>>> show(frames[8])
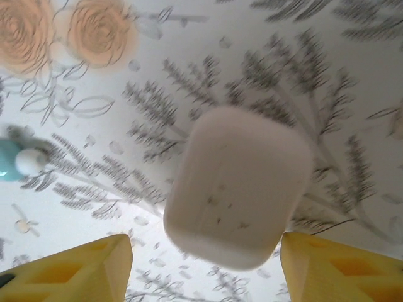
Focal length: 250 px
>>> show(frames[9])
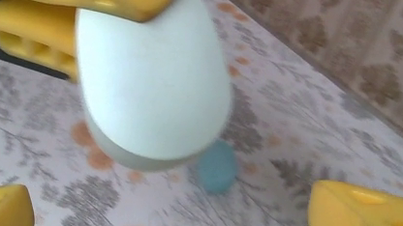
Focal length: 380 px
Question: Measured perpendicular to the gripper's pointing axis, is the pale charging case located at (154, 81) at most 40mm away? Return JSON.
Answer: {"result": true}

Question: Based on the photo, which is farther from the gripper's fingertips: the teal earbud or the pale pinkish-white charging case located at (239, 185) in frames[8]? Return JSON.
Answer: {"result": "teal earbud"}

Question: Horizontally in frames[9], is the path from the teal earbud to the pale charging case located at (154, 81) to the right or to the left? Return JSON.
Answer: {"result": "left"}

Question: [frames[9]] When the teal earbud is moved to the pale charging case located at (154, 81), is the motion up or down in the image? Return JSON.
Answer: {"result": "up"}

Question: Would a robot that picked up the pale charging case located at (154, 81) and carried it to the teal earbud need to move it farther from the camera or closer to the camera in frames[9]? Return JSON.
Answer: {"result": "farther"}

